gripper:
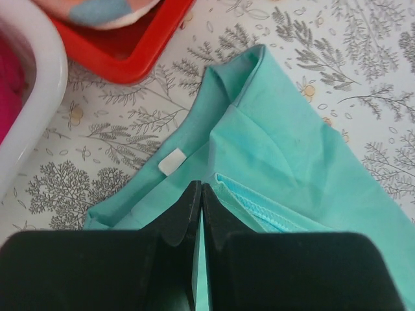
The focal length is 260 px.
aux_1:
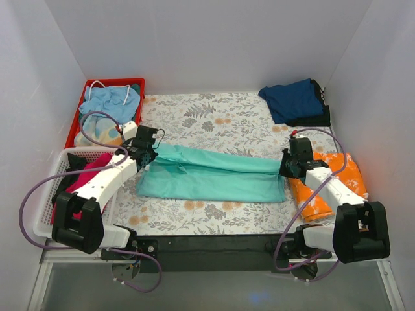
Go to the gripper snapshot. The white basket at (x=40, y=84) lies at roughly 0.122 meters from the camera.
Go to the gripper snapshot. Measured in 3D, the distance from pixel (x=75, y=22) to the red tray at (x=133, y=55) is 0.065 meters.
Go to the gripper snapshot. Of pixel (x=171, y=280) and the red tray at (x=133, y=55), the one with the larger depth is the red tray at (x=133, y=55).
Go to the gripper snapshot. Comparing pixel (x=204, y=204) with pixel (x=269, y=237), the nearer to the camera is pixel (x=269, y=237).
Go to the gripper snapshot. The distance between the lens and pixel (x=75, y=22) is 0.177 meters.
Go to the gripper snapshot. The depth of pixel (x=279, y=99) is 0.236 meters.
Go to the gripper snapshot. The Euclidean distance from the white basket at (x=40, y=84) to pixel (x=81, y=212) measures 0.145 meters.
